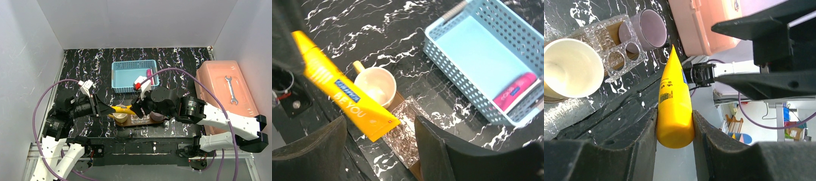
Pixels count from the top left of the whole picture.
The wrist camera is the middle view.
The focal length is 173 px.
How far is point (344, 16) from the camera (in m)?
0.525
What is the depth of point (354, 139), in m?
0.430
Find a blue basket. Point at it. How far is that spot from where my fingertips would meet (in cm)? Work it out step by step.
Where the fingertips would meet: at (381, 119), depth ~ 14.9 cm
Blue basket: at (453, 76), depth ~ 43.0 cm
Forward = object depth - fingertip depth = 43.0 - 14.9 = 28.1 cm
Right of the fingertips ~ 17.6 cm
Down from the fingertips ~ -7.2 cm
Distance = sqrt(forward**2 + right**2 + down**2) = sqrt(28.1**2 + 17.6**2 + (-7.2)**2) = 33.9 cm
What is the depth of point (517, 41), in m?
0.445
